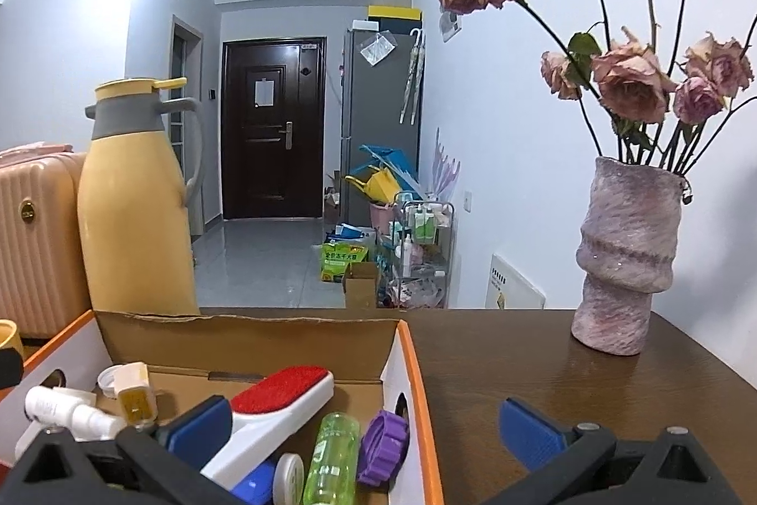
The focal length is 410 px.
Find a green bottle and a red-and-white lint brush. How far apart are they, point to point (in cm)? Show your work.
Green bottle: at (332, 460), depth ≈ 25.7 cm
Red-and-white lint brush: at (276, 407), depth ≈ 26.8 cm
Difference across the image ≈ 5.1 cm
Depth difference = 26.8 - 25.7 = 1.1 cm
Distance = sqrt(difference across the image^2 + depth difference^2) = sqrt(5.1^2 + 1.1^2) = 5.2 cm
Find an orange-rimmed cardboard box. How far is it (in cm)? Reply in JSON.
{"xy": [412, 373], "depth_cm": 29.1}
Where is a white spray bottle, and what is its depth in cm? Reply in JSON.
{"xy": [70, 412], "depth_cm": 21.6}
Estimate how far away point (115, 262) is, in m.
0.389
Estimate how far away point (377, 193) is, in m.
2.548
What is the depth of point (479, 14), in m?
1.394
